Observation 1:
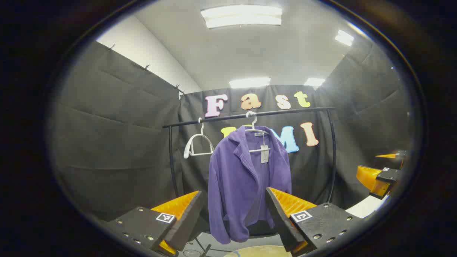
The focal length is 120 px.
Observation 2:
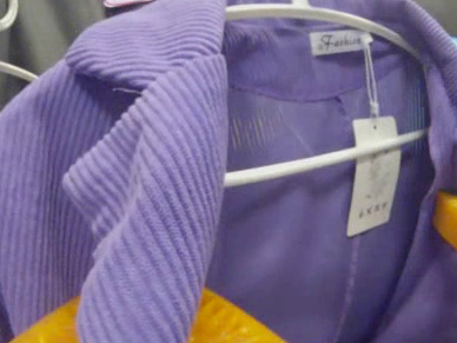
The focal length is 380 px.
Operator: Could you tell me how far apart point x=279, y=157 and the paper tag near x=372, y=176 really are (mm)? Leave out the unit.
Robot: 82
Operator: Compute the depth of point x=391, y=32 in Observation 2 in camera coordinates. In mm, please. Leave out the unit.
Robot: 236
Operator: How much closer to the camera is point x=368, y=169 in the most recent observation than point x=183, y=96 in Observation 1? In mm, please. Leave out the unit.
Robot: 1267
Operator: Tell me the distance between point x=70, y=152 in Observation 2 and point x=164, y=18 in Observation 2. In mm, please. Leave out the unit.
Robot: 77
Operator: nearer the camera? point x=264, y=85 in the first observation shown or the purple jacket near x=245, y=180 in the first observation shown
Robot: purple jacket near x=245, y=180 in the first observation shown
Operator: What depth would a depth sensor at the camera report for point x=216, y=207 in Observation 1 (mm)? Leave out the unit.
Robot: 329
